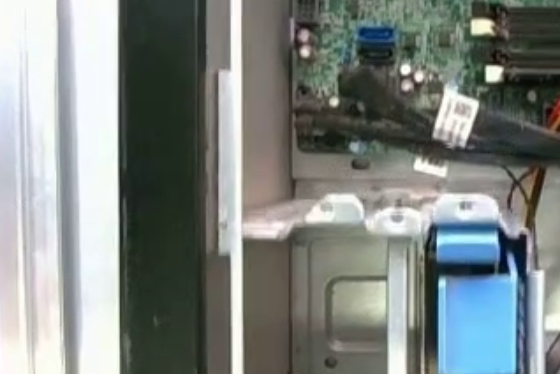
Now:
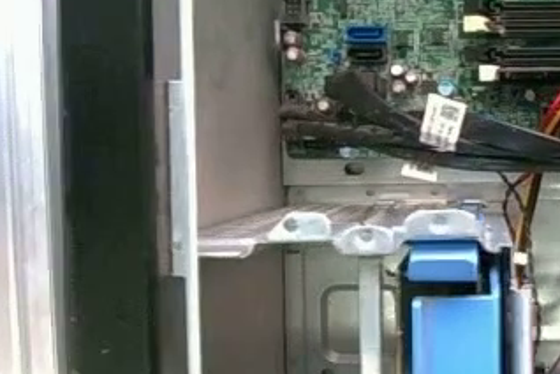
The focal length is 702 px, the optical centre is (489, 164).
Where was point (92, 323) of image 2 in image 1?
[144, 296]
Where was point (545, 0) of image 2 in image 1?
[547, 7]
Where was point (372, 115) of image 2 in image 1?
[388, 111]
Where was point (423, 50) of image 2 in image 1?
[430, 51]
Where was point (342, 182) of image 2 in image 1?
[348, 177]
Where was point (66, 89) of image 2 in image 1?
[124, 77]
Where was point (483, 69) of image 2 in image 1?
[489, 70]
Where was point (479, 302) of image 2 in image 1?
[499, 282]
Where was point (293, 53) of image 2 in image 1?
[306, 51]
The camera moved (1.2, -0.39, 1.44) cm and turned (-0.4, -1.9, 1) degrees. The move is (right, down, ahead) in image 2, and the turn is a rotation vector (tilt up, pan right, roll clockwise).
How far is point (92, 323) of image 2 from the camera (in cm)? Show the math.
Same point in image 1: (144, 296)
Lens distortion: small
Without the rotation = (144, 296) rotated by (0.4, 1.9, -1) degrees = (175, 295)
Shift in x = 175 - 92 = 83 px
Pixels from centre = 175 - 489 = -314 px
Depth = (focal length · move right - pixels from centre · move ahead) / shift = (702 · 1.2 - (-314) · 1.44) / 83 = (842.4 - (-452.16)) / 83 = 1294.56 / 83 = 15.6 cm
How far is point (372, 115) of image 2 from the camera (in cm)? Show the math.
Same point in image 1: (388, 111)
Lens distortion: small
Without the rotation = (388, 111) rotated by (0.4, 1.9, -1) degrees = (411, 108)
Shift in x = 411 - 372 = 39 px
Pixels from centre = 411 - 489 = -78 px
Depth = (focal length · move right - pixels from centre · move ahead) / shift = (702 · 1.2 - (-78) · 1.44) / 39 = (842.4 - (-112.32)) / 39 = 954.72 / 39 = 24.5 cm
